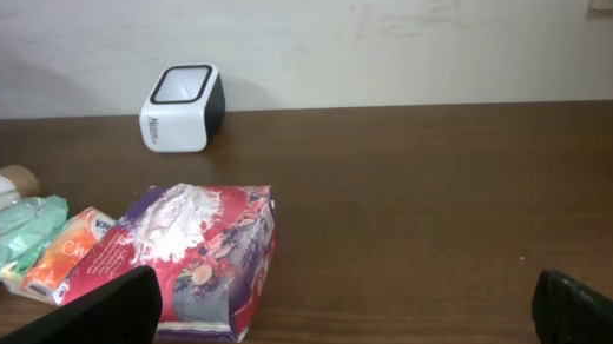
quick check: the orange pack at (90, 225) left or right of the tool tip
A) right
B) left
B

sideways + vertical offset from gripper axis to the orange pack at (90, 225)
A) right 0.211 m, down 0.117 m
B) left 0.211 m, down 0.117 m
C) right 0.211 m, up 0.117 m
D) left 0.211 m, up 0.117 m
B

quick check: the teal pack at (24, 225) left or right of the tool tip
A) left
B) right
A

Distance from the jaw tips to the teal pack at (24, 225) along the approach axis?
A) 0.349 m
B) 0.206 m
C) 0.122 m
B

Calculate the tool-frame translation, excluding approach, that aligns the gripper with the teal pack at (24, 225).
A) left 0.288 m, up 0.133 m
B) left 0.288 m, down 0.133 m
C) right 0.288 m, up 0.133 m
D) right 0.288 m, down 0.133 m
B

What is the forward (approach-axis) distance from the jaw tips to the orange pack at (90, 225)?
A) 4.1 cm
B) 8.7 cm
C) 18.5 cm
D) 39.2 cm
C

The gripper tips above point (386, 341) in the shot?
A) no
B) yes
B

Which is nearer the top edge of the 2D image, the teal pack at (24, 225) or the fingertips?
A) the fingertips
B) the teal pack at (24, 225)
B

